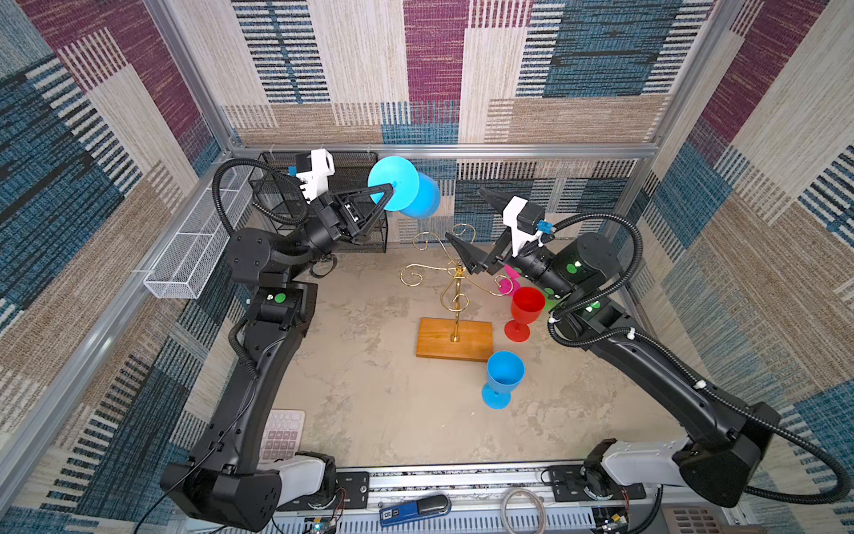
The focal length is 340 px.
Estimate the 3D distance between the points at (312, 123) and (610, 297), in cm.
83.9
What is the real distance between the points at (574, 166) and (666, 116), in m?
0.249
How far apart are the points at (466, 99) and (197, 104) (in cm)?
66.9
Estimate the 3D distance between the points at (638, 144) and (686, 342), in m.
0.561
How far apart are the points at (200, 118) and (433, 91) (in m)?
0.589
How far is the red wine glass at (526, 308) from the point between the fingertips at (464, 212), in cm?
40.7
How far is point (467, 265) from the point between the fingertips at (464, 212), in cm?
8.7
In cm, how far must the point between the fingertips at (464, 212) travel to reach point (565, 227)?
16.5
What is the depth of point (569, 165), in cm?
103.4
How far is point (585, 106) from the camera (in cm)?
89.0
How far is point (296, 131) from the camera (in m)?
0.924
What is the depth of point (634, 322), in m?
0.486
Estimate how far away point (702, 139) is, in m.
0.812
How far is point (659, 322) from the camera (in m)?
1.001
